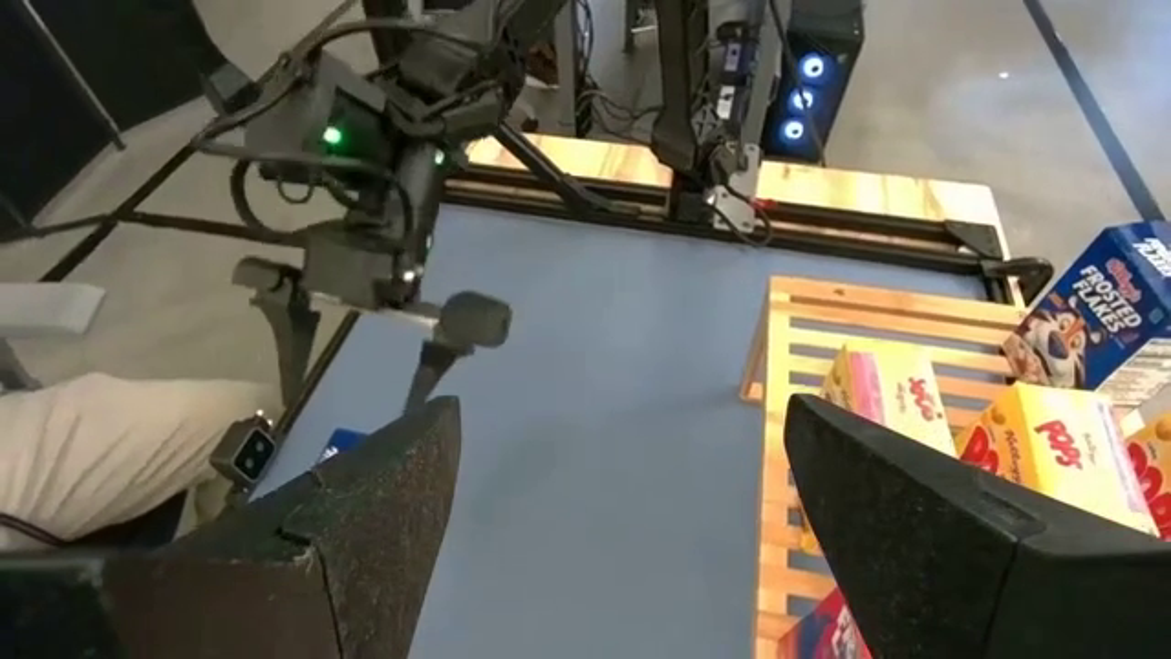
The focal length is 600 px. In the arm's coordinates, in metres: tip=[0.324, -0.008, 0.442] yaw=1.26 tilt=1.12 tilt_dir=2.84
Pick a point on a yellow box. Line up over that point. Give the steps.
Yellow box: at (1043, 438)
Spot straight below the gripper: below the picture
Error right in the picture ≈ 0.199 m
Error up in the picture ≈ 0.088 m
Picture right, in the arm's axes = (cos(yaw), sin(yaw)) = (cos(1.26), sin(1.26)) = (0.306, 0.952)
Picture up, in the arm's axes = (-sin(yaw), cos(yaw)) = (-0.952, 0.306)
Move = error right × picture right + error up × picture up = 0.199 × (0.306, 0.952) + 0.088 × (-0.952, 0.306) = (-0.023, 0.216) m
Goal = tip + move = (0.324, -0.008) + (-0.023, 0.216) = (0.301, 0.208) m
Length of the move = √((-0.023)² + 0.216²) = 0.217 m
Lined up before moving (within 0.02 m)? 0.217 ≥ 0.02, so no
